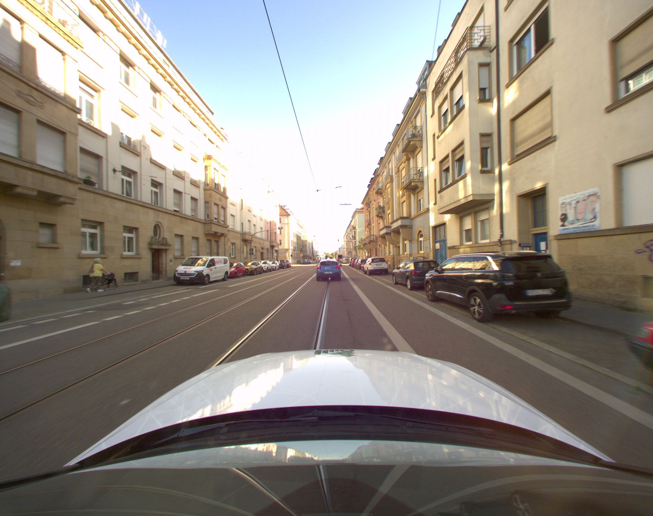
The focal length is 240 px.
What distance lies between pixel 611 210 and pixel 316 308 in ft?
27.7

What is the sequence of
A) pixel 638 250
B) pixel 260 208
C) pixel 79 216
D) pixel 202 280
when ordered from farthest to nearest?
1. pixel 260 208
2. pixel 202 280
3. pixel 79 216
4. pixel 638 250

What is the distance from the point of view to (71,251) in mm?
11789

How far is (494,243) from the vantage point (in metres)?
11.1

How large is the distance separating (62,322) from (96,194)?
9662 mm

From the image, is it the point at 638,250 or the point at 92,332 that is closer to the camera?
the point at 92,332

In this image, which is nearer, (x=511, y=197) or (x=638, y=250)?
(x=638, y=250)

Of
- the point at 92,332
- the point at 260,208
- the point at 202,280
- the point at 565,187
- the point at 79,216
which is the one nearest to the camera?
the point at 92,332

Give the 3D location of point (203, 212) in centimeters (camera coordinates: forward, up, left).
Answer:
(2396, 425, 1246)

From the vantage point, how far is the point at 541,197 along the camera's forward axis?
9.30 metres

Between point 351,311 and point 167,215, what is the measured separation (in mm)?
18148

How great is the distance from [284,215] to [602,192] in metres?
69.0

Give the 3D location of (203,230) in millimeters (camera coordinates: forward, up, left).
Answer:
(23875, 2551, 12414)

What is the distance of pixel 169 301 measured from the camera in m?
9.75

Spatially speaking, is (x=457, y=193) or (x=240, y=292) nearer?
(x=240, y=292)

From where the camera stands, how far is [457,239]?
14.5 metres

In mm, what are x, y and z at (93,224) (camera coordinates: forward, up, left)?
(13187, 1704, 12818)

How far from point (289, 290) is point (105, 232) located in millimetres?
11005

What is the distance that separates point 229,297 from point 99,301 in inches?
198

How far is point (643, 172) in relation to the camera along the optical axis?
19.5 ft

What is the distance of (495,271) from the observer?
544cm

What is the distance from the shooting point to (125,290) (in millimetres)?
12829

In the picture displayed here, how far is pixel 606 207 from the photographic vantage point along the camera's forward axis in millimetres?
6615
